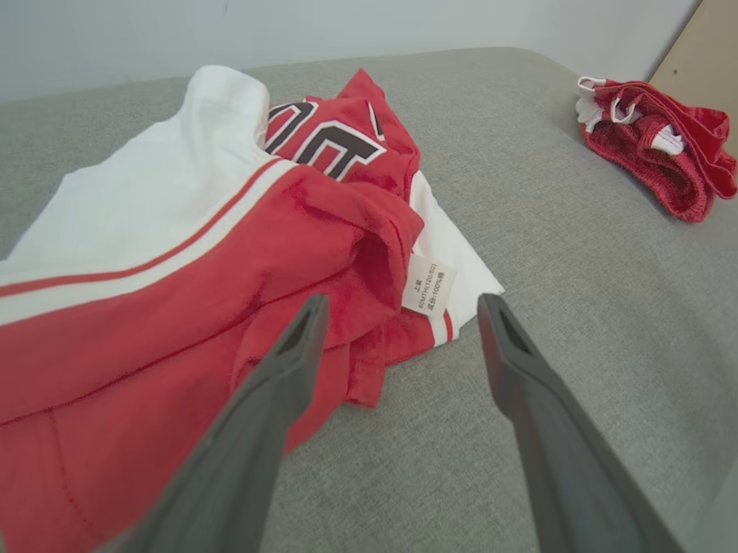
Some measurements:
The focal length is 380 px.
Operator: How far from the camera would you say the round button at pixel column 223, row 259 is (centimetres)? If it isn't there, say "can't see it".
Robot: can't see it
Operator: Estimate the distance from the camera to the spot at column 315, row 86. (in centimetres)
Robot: 32.7cm
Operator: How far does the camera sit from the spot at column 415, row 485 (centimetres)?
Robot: 15.4cm
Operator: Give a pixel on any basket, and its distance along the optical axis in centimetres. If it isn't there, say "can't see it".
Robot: can't see it
